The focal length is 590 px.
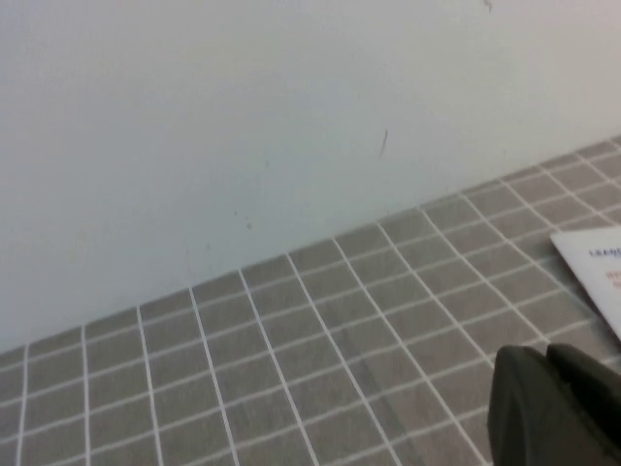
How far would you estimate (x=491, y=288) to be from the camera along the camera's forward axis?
555 millimetres

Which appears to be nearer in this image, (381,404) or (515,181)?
(381,404)

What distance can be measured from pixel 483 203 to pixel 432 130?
12.2 cm

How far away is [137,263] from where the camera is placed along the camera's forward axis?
1.765 feet

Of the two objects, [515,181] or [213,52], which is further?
[515,181]

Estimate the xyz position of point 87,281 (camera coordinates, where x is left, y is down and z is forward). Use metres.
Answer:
(0.194, 0.031, 0.526)

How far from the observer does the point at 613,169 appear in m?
0.703

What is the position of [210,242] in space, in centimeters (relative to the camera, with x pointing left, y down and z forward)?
(9.2, -0.4, 55.9)

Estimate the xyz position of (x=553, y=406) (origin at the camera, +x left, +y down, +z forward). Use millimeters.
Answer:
(-36, 23, 87)

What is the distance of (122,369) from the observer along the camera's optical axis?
49.2cm

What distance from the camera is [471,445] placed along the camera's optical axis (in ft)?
1.368

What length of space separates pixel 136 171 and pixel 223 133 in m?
0.080

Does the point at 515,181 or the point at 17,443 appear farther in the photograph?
the point at 515,181

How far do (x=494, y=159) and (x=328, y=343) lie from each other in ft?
0.991

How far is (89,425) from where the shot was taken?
0.443m

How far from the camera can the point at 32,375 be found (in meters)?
0.495

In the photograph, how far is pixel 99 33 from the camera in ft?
1.396

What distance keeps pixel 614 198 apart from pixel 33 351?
0.607 meters

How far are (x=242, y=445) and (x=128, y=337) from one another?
168 mm

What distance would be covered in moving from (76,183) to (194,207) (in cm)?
10.1

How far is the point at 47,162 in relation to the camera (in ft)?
1.513
